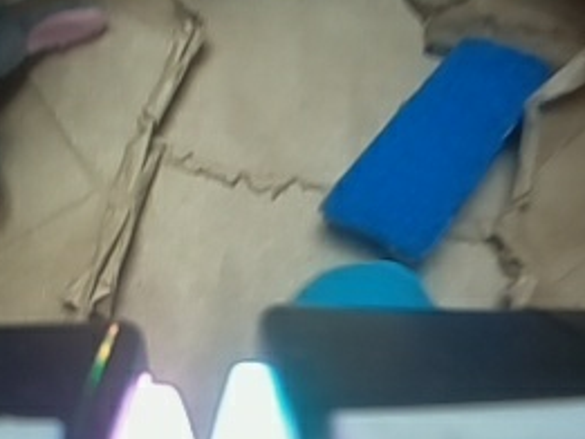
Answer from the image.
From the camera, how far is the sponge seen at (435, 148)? 20.3 centimeters
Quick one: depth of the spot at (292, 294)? 21.0 centimeters
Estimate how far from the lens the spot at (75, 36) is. 21.3 centimeters
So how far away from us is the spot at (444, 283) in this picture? 21.5 centimeters
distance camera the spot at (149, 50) 21.9 centimeters
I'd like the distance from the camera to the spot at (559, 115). 21.8 centimeters
